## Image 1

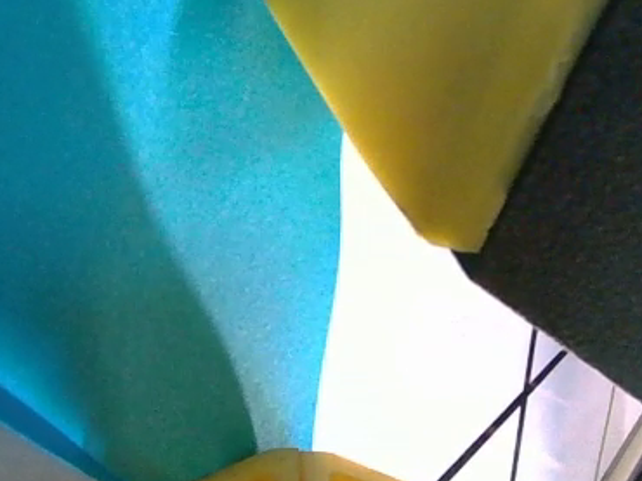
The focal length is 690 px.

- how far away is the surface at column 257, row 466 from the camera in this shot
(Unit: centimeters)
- Maybe 8.4 centimeters.
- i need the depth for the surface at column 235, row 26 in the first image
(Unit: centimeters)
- It's about 7.1 centimeters away.
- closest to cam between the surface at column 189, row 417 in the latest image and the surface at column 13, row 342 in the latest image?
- It looks like the surface at column 13, row 342 in the latest image is nearer.
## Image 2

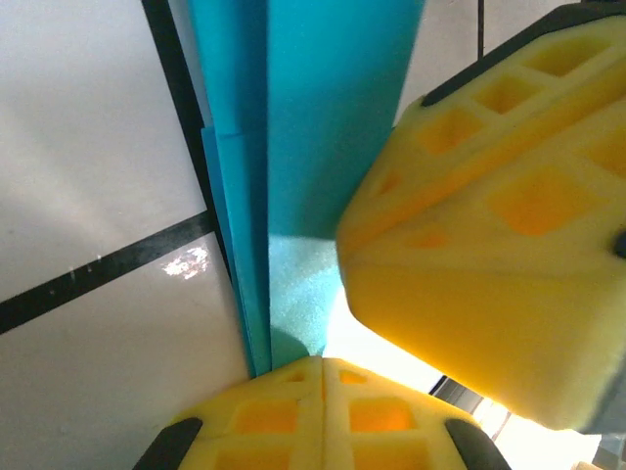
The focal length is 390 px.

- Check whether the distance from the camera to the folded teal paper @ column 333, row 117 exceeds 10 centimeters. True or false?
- False.
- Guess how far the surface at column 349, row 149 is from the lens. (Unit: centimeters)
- I'd estimate 6.8 centimeters.
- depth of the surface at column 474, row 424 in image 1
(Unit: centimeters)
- Approximately 15.8 centimeters.
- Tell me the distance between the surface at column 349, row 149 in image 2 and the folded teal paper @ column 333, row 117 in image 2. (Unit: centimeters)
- About 0.8 centimeters, straight-line.
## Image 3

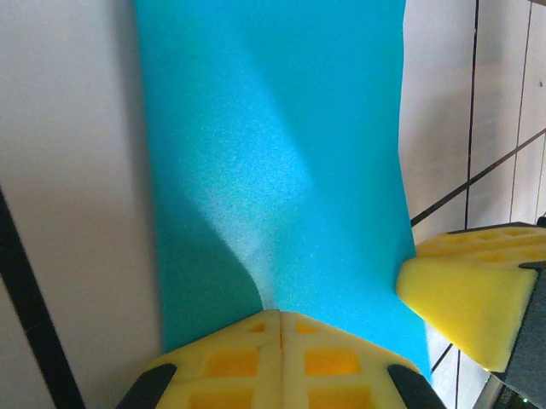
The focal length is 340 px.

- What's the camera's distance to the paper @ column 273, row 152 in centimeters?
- 8.6 centimeters or so.
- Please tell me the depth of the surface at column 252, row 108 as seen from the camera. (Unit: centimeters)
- About 7.9 centimeters from the camera.
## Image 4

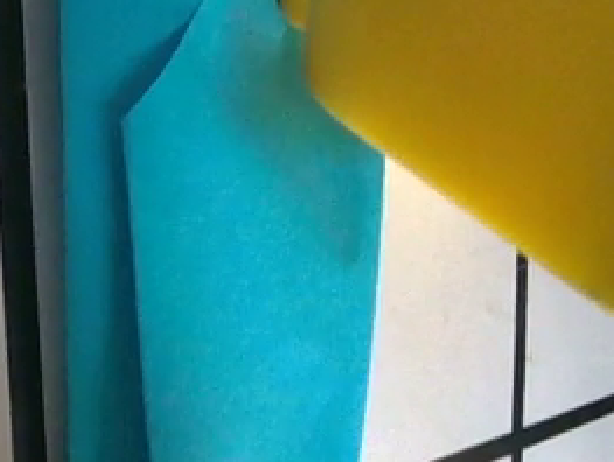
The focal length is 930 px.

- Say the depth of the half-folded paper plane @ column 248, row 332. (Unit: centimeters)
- Maybe 10.0 centimeters.
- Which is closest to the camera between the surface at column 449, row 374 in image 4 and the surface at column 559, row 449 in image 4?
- The surface at column 449, row 374 in image 4, I think.
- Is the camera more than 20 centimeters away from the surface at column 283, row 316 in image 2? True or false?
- False.
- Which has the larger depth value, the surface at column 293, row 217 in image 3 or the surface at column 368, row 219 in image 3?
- the surface at column 368, row 219 in image 3
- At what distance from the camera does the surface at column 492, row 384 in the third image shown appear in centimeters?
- About 30.8 centimeters.
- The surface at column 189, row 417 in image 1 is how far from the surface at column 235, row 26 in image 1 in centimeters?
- I get 4.4 centimeters.
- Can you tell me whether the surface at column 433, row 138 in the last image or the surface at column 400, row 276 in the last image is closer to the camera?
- The surface at column 433, row 138 in the last image is nearer the lens.
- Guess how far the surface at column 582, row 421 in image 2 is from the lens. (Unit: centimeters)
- Approximately 5.3 centimeters.
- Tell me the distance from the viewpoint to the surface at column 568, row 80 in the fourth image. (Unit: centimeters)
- Around 7.4 centimeters.
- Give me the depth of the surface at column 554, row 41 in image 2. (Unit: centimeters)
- That's 7.0 centimeters.
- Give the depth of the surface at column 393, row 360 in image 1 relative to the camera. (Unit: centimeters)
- Depth: 11.8 centimeters.
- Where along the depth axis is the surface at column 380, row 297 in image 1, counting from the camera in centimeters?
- About 10.9 centimeters from the camera.
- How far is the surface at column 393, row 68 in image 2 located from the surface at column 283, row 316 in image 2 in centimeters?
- About 5.1 centimeters, straight-line.
